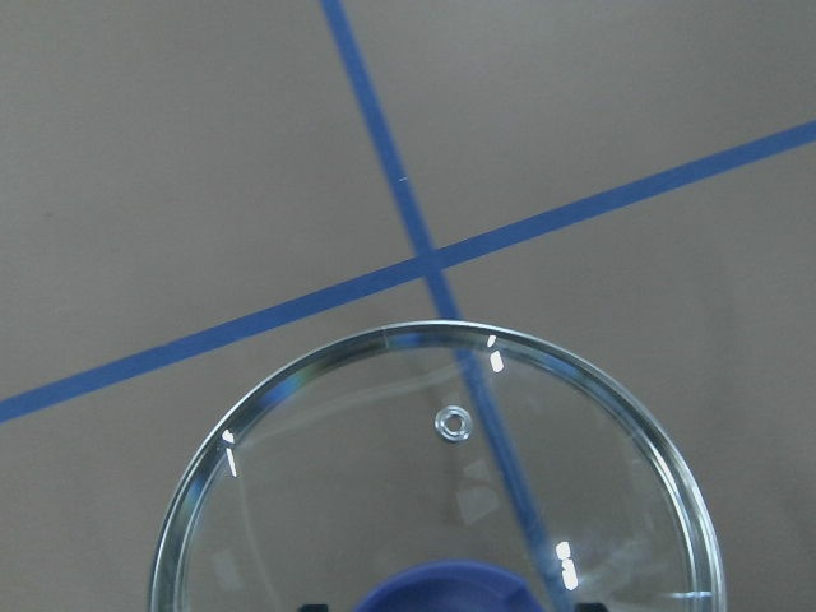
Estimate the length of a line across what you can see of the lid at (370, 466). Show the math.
Physical size ≈ 16.8 cm
Endpoints: (189, 466), (686, 466)
Size in the image = 686 - 189 = 497 px
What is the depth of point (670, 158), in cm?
28.5
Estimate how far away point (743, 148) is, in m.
0.286
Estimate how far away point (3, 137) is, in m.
0.280
